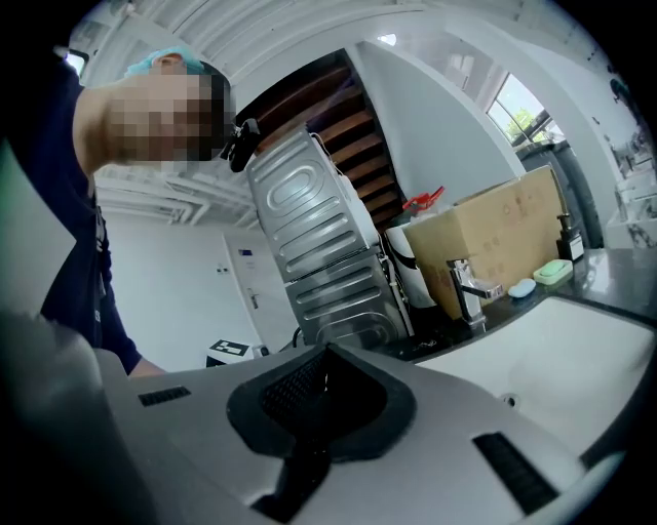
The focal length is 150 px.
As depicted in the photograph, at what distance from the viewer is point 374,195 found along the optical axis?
1.97m

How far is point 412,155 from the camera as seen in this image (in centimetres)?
124.4

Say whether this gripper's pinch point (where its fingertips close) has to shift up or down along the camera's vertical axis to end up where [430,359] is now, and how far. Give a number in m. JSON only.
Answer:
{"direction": "down", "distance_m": 0.159}

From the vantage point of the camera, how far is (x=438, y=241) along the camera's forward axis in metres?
0.44

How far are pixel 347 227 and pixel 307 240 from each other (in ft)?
0.67

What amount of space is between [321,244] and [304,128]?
0.69m

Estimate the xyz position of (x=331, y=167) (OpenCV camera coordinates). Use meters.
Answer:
(0.002, -0.487, 0.707)

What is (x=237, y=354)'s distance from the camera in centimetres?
19.6

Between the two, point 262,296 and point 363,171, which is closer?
point 363,171

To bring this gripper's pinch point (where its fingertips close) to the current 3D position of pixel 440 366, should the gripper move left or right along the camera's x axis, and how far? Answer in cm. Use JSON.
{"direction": "right", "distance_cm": 25.2}

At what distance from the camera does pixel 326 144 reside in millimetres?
1368

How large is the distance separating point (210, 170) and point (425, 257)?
232.9 cm

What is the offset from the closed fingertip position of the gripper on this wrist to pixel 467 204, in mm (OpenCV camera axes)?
(357, -206, 199)

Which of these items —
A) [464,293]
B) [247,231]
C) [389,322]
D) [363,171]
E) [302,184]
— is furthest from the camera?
[247,231]

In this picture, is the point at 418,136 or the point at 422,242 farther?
the point at 418,136

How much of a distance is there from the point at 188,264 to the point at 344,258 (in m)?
1.95

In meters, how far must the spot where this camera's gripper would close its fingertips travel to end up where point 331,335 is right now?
0.71

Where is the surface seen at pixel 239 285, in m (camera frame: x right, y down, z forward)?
(-1.341, 0.317, 2.086)

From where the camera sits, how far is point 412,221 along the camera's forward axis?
0.64 metres

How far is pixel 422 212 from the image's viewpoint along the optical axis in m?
0.59

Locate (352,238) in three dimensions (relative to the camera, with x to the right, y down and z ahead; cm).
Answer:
(9.8, -11.4, 67.9)

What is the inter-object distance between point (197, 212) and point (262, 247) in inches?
54.26

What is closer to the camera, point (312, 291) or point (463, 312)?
point (463, 312)

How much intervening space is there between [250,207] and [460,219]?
2575mm

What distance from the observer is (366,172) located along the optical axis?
1642mm

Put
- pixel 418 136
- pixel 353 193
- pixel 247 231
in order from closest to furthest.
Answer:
pixel 353 193 → pixel 418 136 → pixel 247 231

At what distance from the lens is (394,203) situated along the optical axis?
2.13 metres
